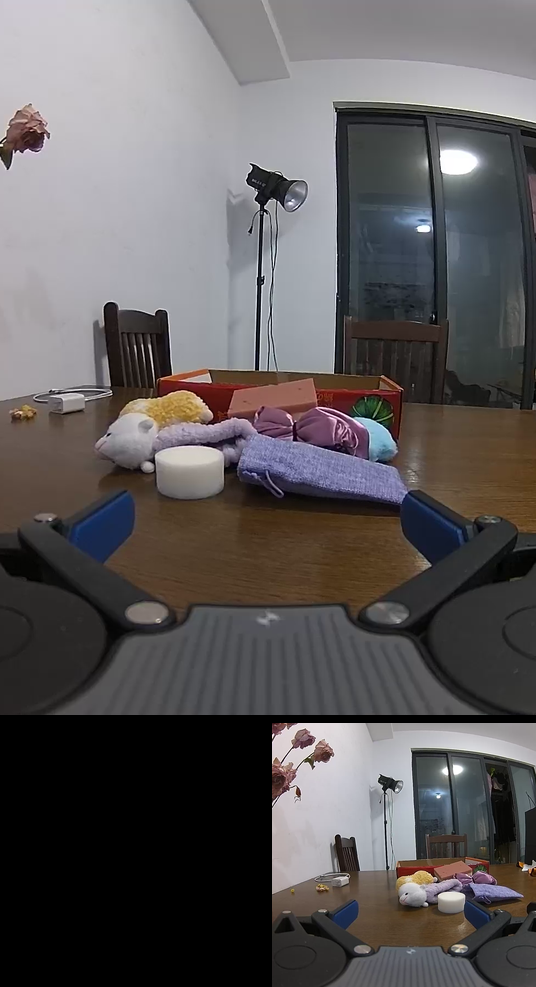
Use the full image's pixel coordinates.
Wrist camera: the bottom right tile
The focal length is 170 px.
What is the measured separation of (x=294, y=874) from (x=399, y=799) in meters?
1.863

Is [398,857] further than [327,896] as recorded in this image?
Yes

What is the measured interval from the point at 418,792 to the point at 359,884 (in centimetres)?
205.2

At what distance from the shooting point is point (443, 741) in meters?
2.146

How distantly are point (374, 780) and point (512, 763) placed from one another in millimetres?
2403

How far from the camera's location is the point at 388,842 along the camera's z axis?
7.291 ft

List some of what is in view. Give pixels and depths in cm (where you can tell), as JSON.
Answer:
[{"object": "white round sponge", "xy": [451, 902], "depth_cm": 31.8}, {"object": "lilac knitted pouch", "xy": [495, 892], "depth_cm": 33.1}, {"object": "pink sponge block", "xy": [452, 869], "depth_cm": 47.9}, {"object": "red cardboard box", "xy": [412, 865]}, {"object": "white plush lamb", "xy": [412, 895], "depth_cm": 35.6}]

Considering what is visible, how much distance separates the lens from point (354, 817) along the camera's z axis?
5.134 feet

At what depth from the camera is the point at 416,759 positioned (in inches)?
90.73

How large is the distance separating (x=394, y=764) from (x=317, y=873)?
200.2 cm

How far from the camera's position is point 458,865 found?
492 millimetres

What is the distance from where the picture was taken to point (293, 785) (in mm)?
599

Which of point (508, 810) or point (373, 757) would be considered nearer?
point (373, 757)

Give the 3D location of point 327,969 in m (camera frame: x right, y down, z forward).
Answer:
(-0.027, 0.039, 0.043)

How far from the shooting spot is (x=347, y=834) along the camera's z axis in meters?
1.359

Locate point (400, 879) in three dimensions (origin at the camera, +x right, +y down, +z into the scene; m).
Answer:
(-0.009, 0.064, 0.428)

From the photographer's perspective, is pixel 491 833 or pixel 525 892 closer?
pixel 525 892

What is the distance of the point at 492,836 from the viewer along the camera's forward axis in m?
2.285
